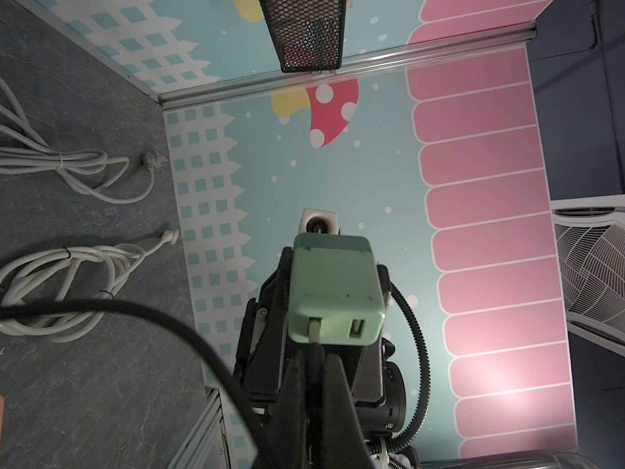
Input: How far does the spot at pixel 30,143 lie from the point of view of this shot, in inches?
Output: Approx. 12.2 in
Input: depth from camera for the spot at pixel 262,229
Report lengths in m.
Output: Approx. 0.702 m
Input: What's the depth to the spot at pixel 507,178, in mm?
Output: Approx. 652 mm
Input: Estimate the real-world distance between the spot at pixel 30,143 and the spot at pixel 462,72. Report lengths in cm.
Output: Approx. 84.6 cm
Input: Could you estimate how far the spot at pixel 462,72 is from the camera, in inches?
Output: Approx. 25.8 in
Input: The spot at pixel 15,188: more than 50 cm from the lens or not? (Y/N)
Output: N
